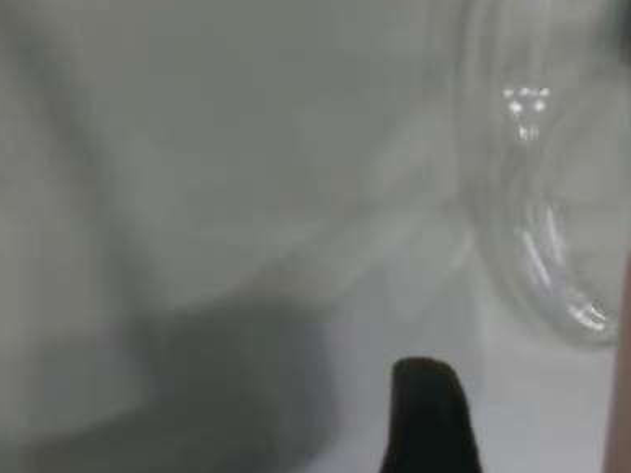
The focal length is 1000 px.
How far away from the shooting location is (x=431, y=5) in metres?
0.15

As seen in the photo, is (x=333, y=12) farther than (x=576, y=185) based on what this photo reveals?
No

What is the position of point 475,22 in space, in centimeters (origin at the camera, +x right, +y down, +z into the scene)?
(2.6, -3.5, 16.2)

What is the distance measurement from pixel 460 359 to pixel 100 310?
7.7 centimetres

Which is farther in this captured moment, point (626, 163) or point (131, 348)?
point (626, 163)

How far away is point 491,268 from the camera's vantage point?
17.3 cm

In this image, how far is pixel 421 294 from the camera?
0.16 metres

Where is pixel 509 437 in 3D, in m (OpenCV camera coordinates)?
(0.035, 0.037, 0.185)

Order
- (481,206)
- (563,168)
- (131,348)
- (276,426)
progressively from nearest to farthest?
(131,348) < (276,426) < (481,206) < (563,168)

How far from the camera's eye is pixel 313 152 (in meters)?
0.14

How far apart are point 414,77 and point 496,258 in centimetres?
4.0

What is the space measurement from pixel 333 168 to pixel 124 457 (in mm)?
48

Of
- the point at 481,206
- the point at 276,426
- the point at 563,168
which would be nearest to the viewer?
the point at 276,426

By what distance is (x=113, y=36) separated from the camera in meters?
0.11

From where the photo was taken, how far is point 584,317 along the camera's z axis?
20.0 centimetres

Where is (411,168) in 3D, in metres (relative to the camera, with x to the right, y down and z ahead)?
(0.015, -0.010, 0.152)

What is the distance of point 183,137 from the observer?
11.7cm

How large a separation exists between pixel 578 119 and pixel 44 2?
0.12 meters

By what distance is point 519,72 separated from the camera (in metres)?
0.17

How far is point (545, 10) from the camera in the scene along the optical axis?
0.591ft

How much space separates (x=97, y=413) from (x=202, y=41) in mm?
45

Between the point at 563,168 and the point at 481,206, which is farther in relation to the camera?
the point at 563,168
